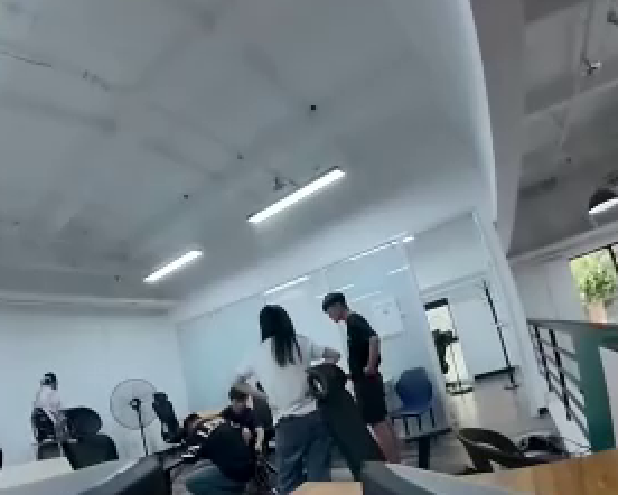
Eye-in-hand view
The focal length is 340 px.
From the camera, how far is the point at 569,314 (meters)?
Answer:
approx. 5.02 metres
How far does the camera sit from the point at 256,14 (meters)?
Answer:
approx. 2.42 metres
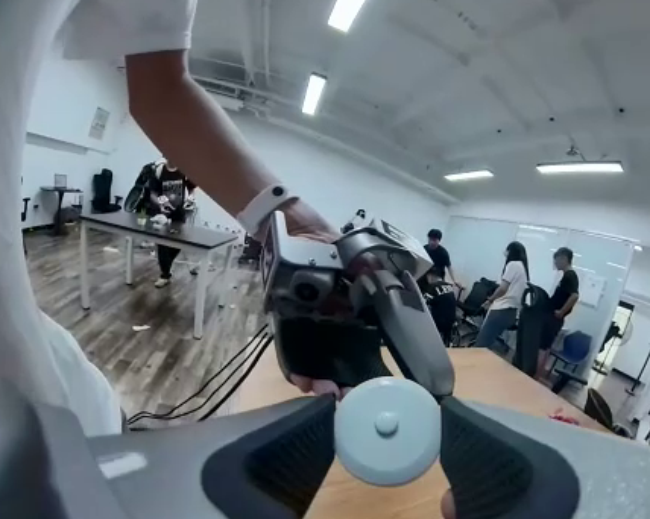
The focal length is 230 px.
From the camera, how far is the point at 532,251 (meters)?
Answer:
approx. 3.00 metres
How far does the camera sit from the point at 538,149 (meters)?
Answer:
approx. 2.64 metres
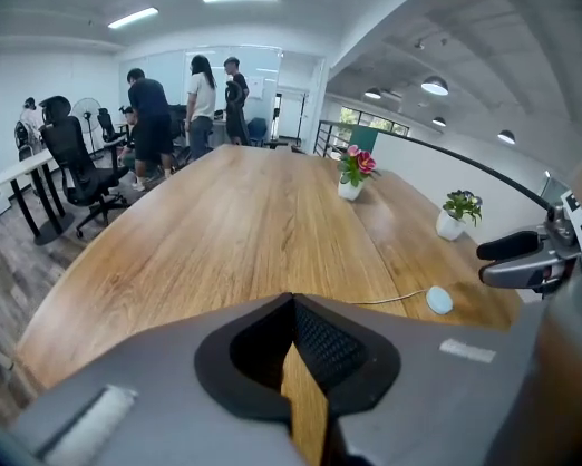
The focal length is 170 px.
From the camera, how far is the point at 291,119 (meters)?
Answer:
approx. 4.80 metres
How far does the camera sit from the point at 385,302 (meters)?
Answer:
approx. 0.23 metres
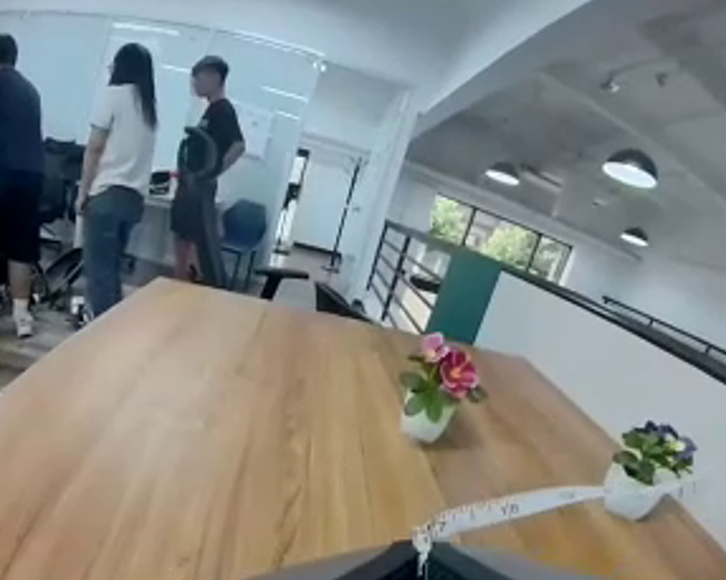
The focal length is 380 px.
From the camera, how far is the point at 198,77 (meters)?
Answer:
approx. 2.34 metres
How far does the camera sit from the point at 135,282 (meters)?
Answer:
approx. 3.22 metres
